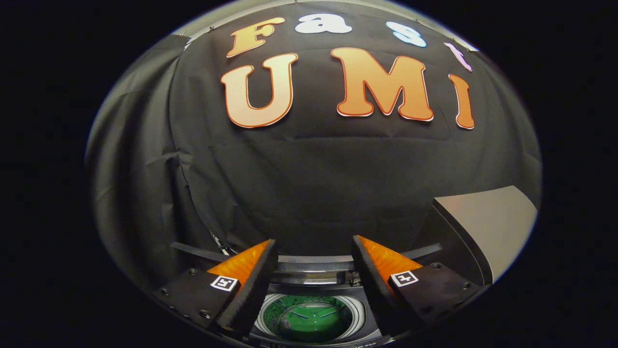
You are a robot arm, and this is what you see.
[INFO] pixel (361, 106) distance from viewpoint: 44.5 cm
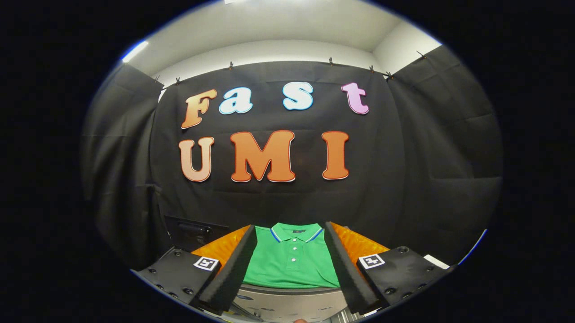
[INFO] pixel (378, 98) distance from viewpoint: 82.8 cm
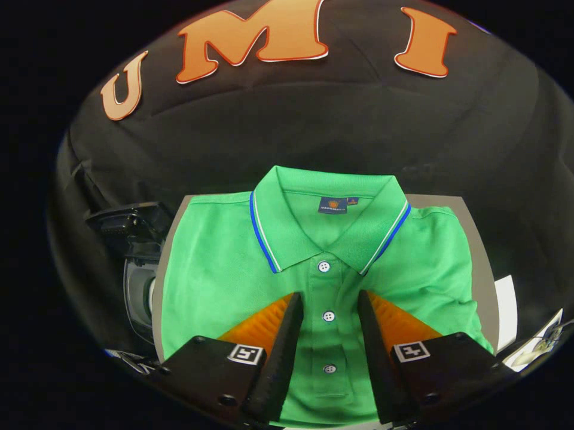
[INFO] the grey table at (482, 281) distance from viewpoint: 11.2 cm
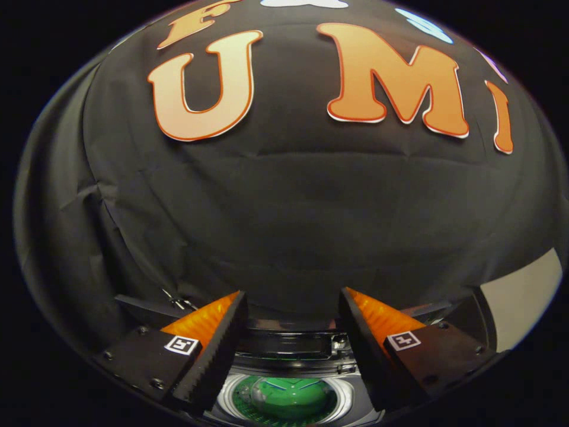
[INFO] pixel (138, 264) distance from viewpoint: 55.7 cm
